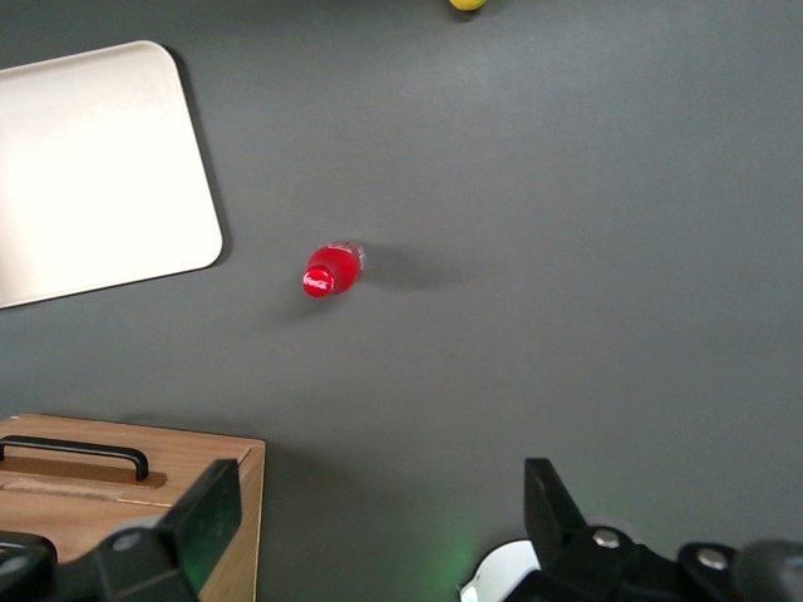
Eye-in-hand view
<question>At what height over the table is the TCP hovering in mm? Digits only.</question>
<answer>461</answer>
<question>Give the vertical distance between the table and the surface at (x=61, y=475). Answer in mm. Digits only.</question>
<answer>139</answer>
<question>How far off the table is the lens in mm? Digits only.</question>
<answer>604</answer>
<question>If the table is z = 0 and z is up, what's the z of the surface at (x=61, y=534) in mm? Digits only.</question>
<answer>210</answer>
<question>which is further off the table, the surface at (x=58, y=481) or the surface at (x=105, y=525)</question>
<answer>surface at (x=105, y=525)</answer>
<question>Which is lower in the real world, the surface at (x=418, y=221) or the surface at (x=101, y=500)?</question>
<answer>surface at (x=418, y=221)</answer>
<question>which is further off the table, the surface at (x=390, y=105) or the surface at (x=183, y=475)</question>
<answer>surface at (x=183, y=475)</answer>
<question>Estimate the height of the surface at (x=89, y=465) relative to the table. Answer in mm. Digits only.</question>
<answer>121</answer>
